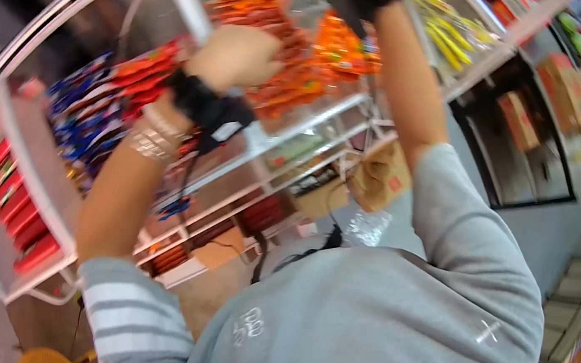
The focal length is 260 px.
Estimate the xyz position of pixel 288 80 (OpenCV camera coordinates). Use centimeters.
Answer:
(-0.2, -16.1, 39.1)

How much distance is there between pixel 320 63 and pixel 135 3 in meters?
0.319

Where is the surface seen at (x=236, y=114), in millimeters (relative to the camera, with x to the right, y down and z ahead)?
(-53, -66, 247)

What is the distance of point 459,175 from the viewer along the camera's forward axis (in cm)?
24.9

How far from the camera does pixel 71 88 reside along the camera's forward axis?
0.909 feet

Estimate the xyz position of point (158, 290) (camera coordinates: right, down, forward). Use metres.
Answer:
(-0.147, 0.126, 0.246)

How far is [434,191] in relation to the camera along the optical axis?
0.839 ft

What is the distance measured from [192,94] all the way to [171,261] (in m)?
0.944

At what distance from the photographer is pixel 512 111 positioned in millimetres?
994

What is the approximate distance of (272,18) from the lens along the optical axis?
1.112 ft

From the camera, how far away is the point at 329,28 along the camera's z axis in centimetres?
39.3

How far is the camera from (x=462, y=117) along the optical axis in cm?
141.4

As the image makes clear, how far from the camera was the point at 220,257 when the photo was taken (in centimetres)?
116.8

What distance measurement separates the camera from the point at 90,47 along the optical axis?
31.0cm
